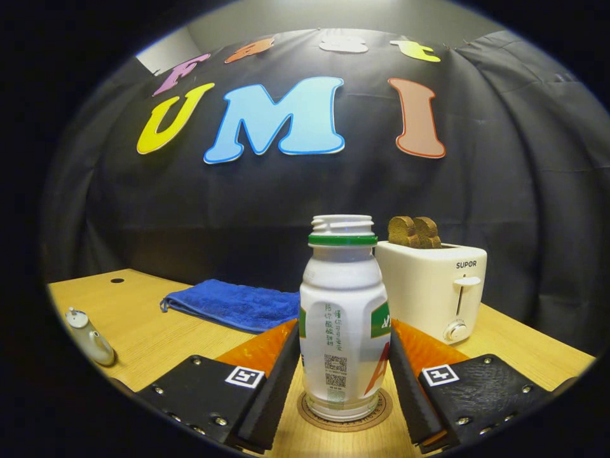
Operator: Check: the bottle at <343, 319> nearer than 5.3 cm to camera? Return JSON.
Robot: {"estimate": false}
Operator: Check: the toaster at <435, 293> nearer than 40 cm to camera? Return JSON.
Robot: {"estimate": true}
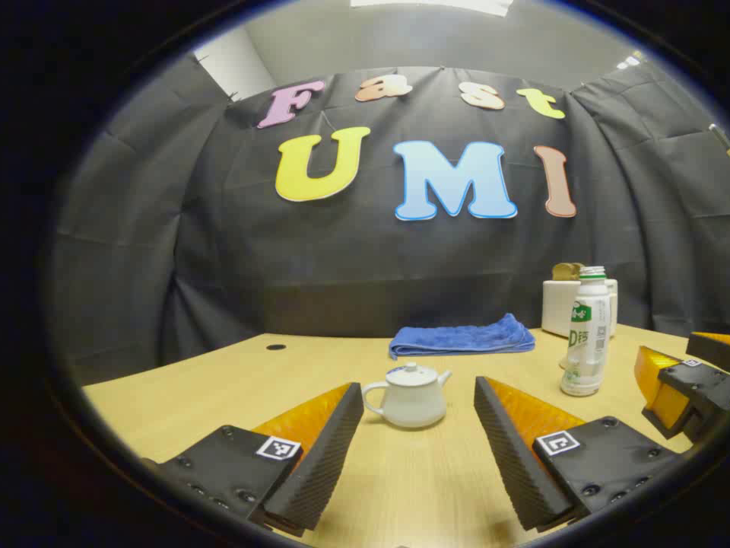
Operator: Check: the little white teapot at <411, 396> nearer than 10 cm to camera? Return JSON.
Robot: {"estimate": false}
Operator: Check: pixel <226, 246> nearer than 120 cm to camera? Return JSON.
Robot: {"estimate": true}
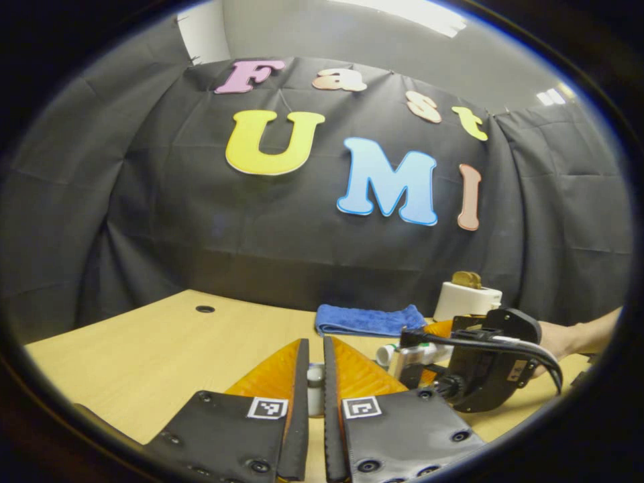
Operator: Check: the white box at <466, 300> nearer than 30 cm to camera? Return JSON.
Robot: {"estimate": false}
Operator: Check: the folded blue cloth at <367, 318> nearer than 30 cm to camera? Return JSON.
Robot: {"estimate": false}
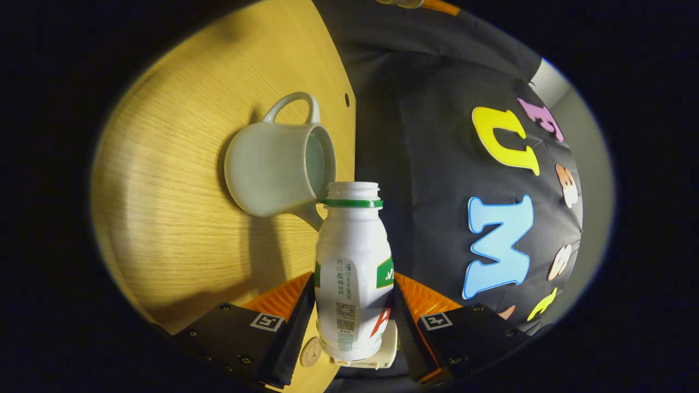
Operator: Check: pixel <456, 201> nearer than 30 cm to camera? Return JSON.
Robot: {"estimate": false}
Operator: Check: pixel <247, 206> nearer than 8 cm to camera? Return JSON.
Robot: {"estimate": false}
